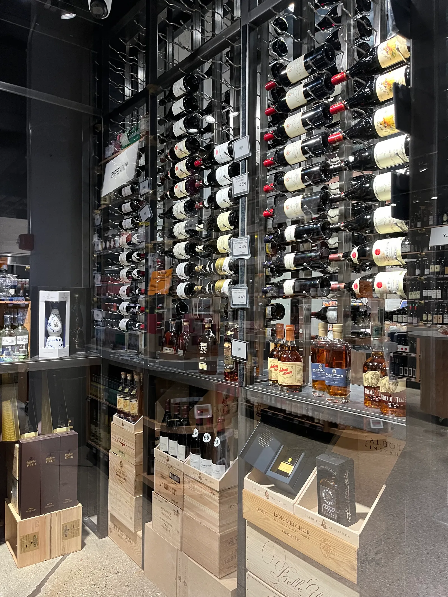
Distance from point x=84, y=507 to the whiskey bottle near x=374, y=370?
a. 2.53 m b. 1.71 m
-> b
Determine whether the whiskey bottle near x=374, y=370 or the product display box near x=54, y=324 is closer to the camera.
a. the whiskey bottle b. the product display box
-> a
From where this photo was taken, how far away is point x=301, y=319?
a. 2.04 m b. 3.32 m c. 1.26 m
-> a
